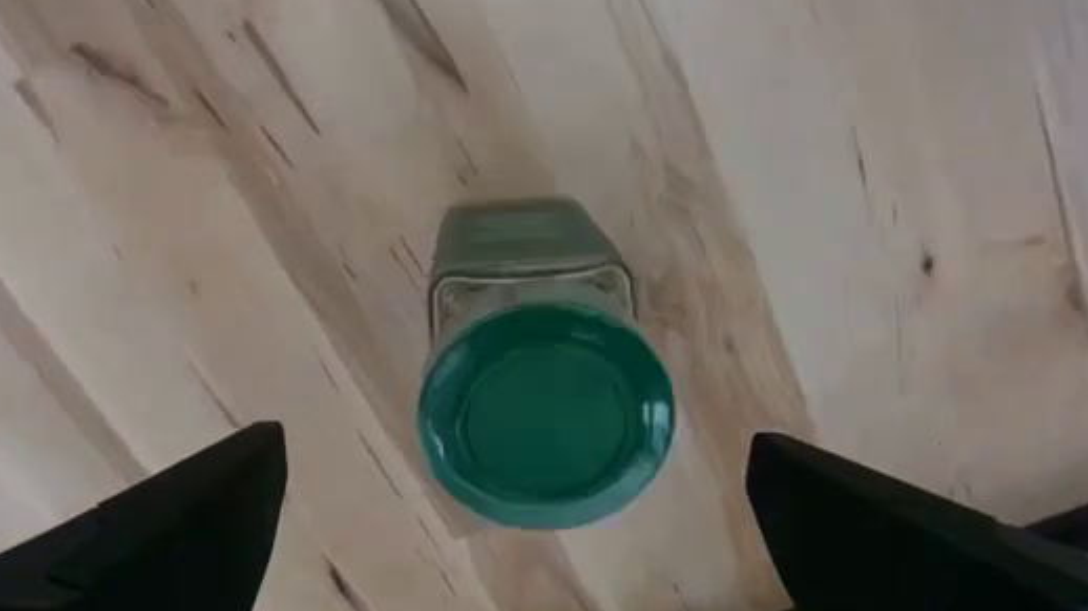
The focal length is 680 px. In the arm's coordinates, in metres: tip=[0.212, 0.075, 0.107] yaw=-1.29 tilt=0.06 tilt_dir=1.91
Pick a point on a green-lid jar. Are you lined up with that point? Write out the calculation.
Green-lid jar: pixel (545, 416)
Spot straight below the gripper: (522, 431)
Gap right in the image ≈ 0.004 m
Gap up in the image ≈ 0.002 m
Image right, in the arm's axes = (cos(yaw), sin(yaw)) = (cos(-1.29), sin(-1.29)) = (0.277, -0.961)
Image up, in the arm's axes = (-sin(yaw), cos(yaw)) = (0.961, 0.277)
Move = gap right * image right + gap up * image up = 0.004 * (0.277, -0.961) + 0.002 * (0.961, 0.277) = (0.003, -0.003) m
Goal = tip + move = (0.212, 0.075) + (0.003, -0.003) = (0.215, 0.072) m
Distance to move = sqrt(0.003^2 + (-0.003)^2) = 0.004 m
Lined up (within 0.02 m)? 0.004 < 0.02, so yes
